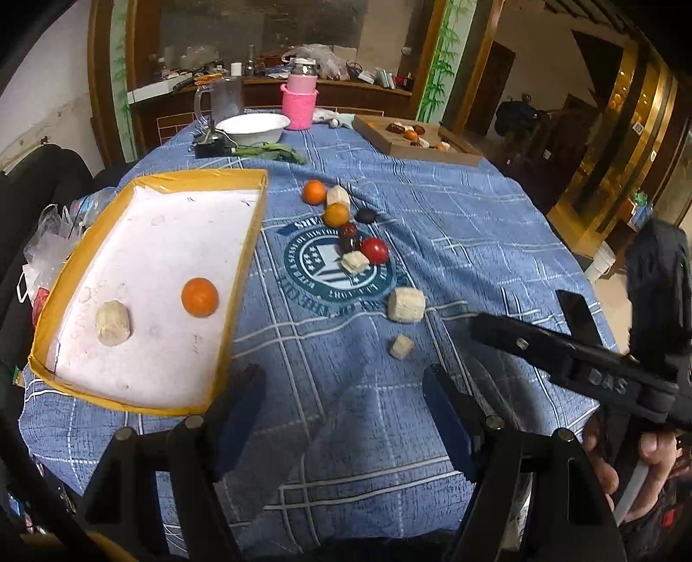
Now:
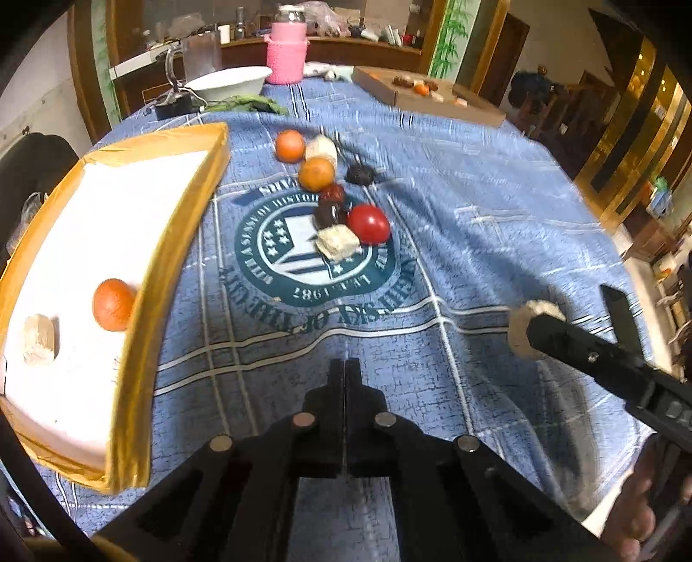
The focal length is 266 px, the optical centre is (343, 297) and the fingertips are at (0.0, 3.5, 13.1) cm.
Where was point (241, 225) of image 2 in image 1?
[286, 249]
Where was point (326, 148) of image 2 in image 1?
[343, 196]
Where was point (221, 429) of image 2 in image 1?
[287, 373]
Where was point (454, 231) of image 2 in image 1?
[431, 255]
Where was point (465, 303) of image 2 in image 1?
[440, 300]
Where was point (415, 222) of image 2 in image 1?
[404, 249]
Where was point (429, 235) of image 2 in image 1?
[414, 258]
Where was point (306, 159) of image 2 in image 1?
[328, 204]
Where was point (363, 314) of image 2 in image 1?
[376, 306]
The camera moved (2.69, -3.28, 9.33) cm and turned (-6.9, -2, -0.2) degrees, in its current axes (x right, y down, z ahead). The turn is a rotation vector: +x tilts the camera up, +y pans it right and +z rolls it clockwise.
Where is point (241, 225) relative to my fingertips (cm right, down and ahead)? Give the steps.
Match in image 1: (286, 249)
Lens distortion: too large to triangulate
Depth ≈ 19.2 cm
Right of the camera ≈ -8.0 cm
Down from the camera ≈ -5.6 cm
From the fingertips = (right, down, depth) - fingertips = (-8.0, -5.6, 19.2) - (0.0, 3.5, 13.1) = (-8.0, -9.1, 6.1) cm
Would closing now pinch that exact spot? no
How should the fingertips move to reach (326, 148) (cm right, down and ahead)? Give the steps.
Match in image 1: (343, 196)
Lens distortion: too large to triangulate
Depth ≈ 21.9 cm
Right of the camera ≈ -1.6 cm
Down from the camera ≈ -13.9 cm
From the fingertips = (right, down, depth) - fingertips = (-1.6, -13.9, 21.9) - (0.0, 3.5, 13.1) = (-1.6, -17.4, 8.8) cm
Would closing now pinch that exact spot? no
